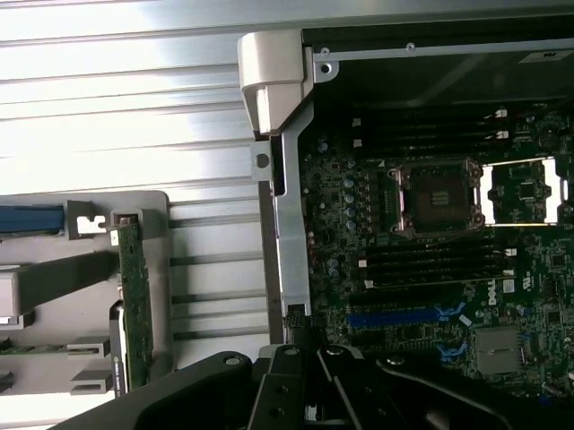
<question>Let me check the distance from point (497, 348) to point (509, 226). Report lengths in cm. Just the number.</question>
<answer>12.5</answer>
<question>Straight-line distance, point (177, 189) to point (493, 51) in cm? Just the number.</question>
<answer>29.6</answer>
<question>What is the distance between the camera and point (493, 51) in cm? Just the number.</question>
<answer>21.6</answer>
<question>Along the viewing direction, how far away is point (177, 189) in cm? Just the number.</question>
<answer>36.9</answer>
